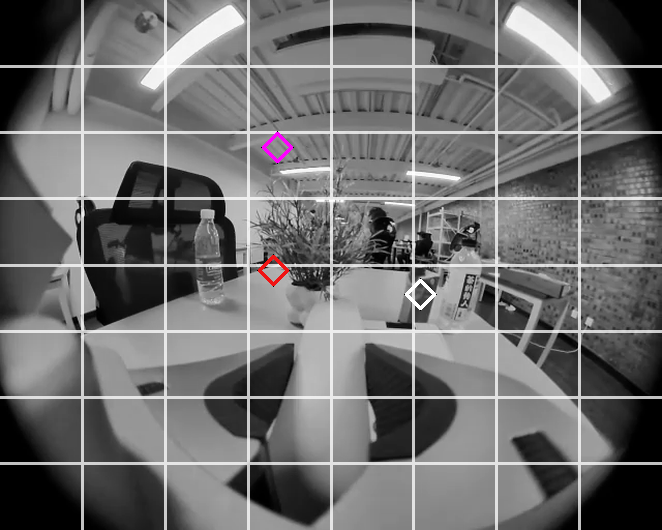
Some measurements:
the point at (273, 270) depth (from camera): 71 cm
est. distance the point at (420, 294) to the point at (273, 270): 63 cm
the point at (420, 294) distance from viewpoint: 25 cm
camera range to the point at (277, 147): 279 cm
